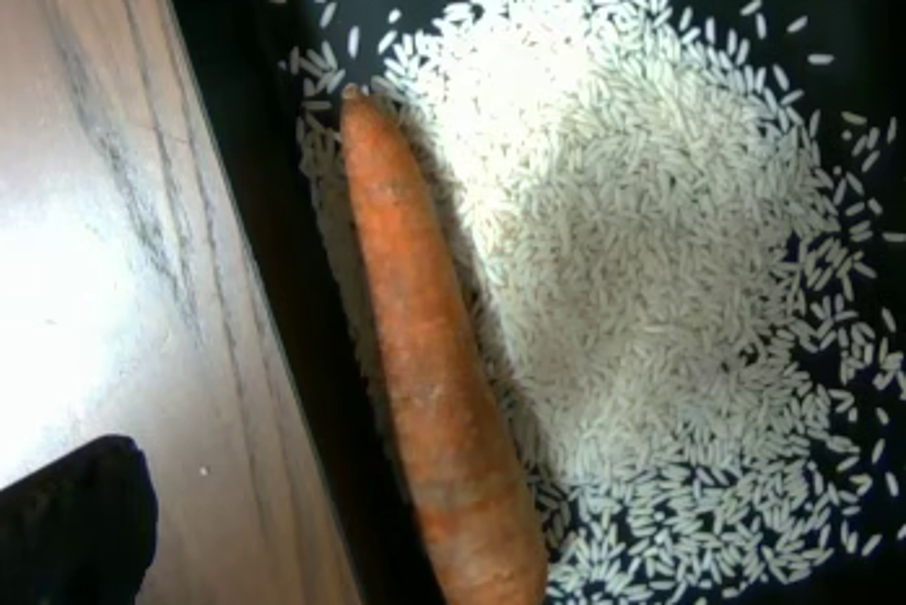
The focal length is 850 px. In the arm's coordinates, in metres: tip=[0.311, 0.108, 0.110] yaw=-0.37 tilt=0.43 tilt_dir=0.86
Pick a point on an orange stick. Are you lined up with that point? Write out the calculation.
Orange stick: at (445, 398)
Where the gripper would land: (469, 304)
Error right in the image ~ -0.006 m
Error up in the image ~ -0.020 m
Image right, in the arm's axes = (cos(yaw), sin(yaw)) = (cos(-0.37), sin(-0.37)) = (0.932, -0.362)
Image up, in the arm's axes = (-sin(yaw), cos(yaw)) = (0.362, 0.932)
Move = error right * image right + error up * image up = -0.006 * (0.932, -0.362) + (-0.020) * (0.362, 0.932) = (-0.013, -0.016) m
Goal = tip + move = (0.311, 0.108) + (-0.013, -0.016) = (0.298, 0.092) m
Length of the move = sqrt((-0.013)**2 + (-0.016)**2) = 0.021 m
Lined up (within 0.02 m)? 0.021 >= 0.02, so no
